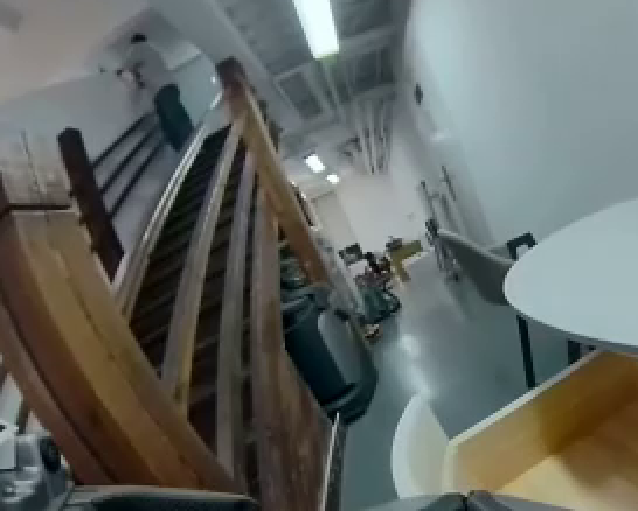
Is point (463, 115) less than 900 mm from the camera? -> no
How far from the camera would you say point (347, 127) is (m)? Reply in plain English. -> Point (347, 127) has a depth from the camera of 4.574 m.
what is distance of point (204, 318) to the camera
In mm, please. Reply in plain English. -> Point (204, 318) sits 1232 mm from the camera.
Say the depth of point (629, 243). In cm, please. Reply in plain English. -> The range from the camera to point (629, 243) is 31.2 cm.
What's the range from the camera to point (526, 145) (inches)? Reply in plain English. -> The estimated depth of point (526, 145) from the camera is 54.2 in.
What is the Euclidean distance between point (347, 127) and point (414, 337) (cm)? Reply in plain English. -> In the real scene, point (347, 127) and point (414, 337) are separated by 300.5 cm, point to point.
